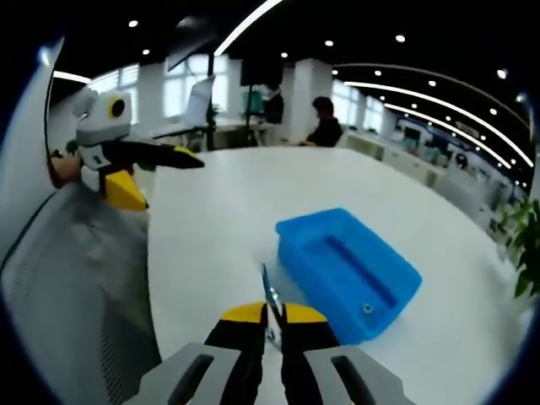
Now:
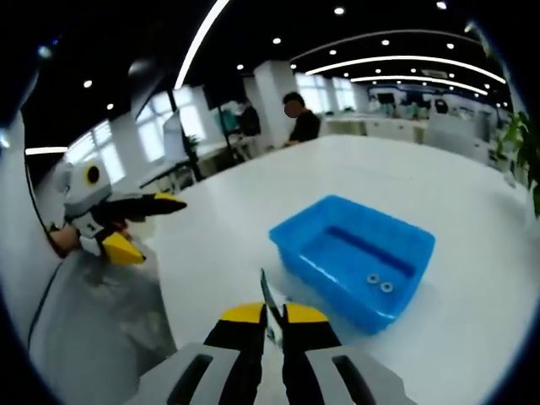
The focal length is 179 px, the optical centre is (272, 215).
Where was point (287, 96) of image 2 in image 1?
[319, 98]
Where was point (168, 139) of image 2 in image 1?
[192, 101]
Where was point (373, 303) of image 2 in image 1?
[357, 318]
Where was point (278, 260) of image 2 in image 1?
[275, 252]
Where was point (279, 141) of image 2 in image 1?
[296, 137]
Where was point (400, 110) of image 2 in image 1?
[421, 149]
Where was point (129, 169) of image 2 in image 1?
[144, 118]
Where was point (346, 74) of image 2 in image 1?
[382, 97]
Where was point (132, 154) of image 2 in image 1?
[151, 104]
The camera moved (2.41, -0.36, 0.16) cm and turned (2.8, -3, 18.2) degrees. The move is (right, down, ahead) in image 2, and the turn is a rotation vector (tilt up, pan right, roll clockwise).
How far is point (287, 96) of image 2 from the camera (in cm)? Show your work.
In image 1: (319, 98)
Lens distortion: too large to triangulate
Estimated depth ~ 151.7 cm
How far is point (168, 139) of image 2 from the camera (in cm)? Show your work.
In image 1: (192, 101)
Lens distortion: too large to triangulate
Estimated depth ~ 79.7 cm
